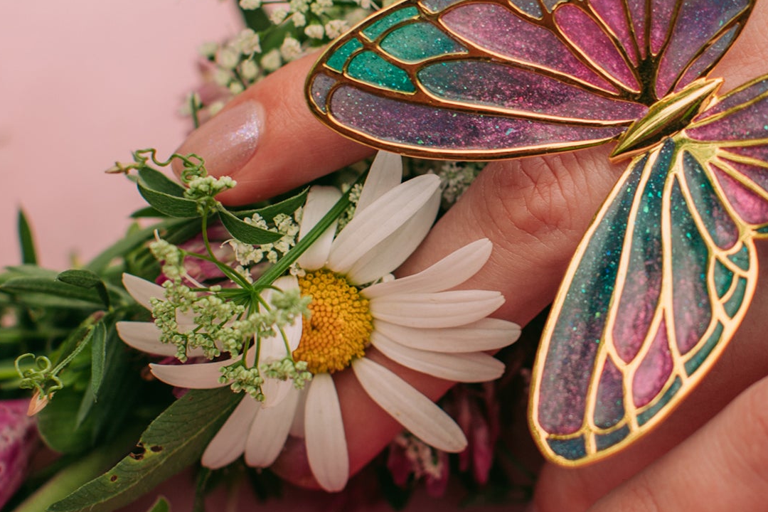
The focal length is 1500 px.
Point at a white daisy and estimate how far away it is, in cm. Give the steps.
Location: (355, 328)
Edges: (206, 449), (487, 242)
Span in pixels = √((487 - 206)² + (449 - 242)²) = 349 px
Real span ≈ 4.3 cm
Distance = focal length × real span / span in pixels = 1500 × 4.3 / 349 = 18.5 cm
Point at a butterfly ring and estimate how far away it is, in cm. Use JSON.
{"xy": [648, 118], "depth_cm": 17.9}
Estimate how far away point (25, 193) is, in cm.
26.2
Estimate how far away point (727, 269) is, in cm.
17.3
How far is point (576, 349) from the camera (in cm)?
17.2
